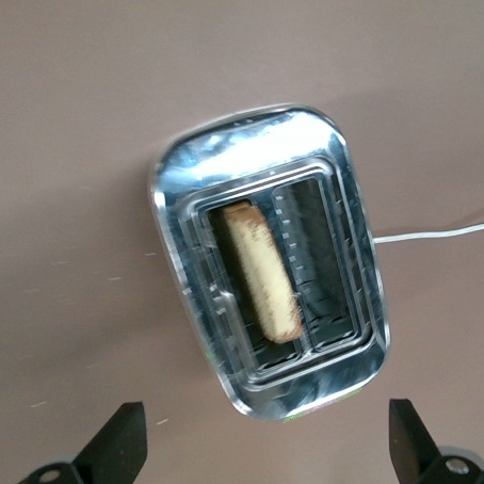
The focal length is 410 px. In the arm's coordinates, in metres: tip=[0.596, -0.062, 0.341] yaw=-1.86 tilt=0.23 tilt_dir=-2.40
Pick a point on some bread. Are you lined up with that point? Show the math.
Bread: at (261, 273)
Going straight down, the gripper lands at: (237, 287)
Gap right in the image ≈ 0.017 m
Gap up in the image ≈ 0.014 m
Image right, in the arm's axes = (cos(yaw), sin(yaw)) = (cos(-1.86), sin(-1.86)) = (-0.285, -0.958)
Image up, in the arm's axes = (-sin(yaw), cos(yaw)) = (0.958, -0.285)
Move = gap right × image right + gap up × image up = 0.017 × (-0.285, -0.958) + 0.014 × (0.958, -0.285) = (0.009, -0.020) m
New position = tip + move = (0.596, -0.062) + (0.009, -0.020) = (0.605, -0.082) m
Distance to move = √(0.009² + (-0.020)²) = 0.022 m
Lined up (within 0.02 m)? 0.022 ≥ 0.02, so no
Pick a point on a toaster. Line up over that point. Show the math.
Toaster: at (261, 134)
Going straight down, the gripper lands at: (237, 287)
Gap right in the image ≈ 0.020 m
Gap up in the image ≈ 0.114 m
Image right, in the arm's axes = (cos(yaw), sin(yaw)) = (cos(-1.86), sin(-1.86)) = (-0.285, -0.958)
Image up, in the arm's axes = (-sin(yaw), cos(yaw)) = (0.958, -0.285)
Move = gap right × image right + gap up × image up = 0.020 × (-0.285, -0.958) + 0.114 × (0.958, -0.285) = (0.104, -0.052) m
New position = tip + move = (0.596, -0.062) + (0.104, -0.052) = (0.700, -0.114) m
Distance to move = √(0.104² + (-0.052)²) = 0.116 m
Lined up before moving (within 0.02 m)? 0.116 ≥ 0.02, so no
